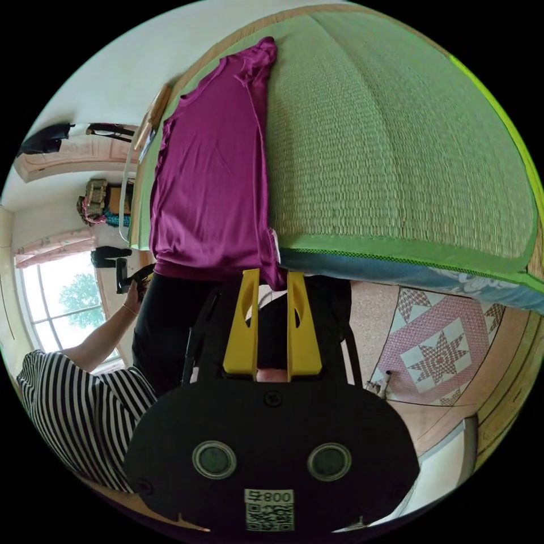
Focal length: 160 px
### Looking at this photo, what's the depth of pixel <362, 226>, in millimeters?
Approximately 144 mm.

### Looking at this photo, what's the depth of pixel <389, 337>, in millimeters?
Approximately 689 mm.

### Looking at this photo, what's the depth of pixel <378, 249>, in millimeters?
Approximately 138 mm.

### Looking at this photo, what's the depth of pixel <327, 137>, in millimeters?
Approximately 146 mm.

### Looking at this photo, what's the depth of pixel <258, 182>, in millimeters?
Approximately 197 mm.

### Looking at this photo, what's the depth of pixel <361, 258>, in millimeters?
Approximately 155 mm.

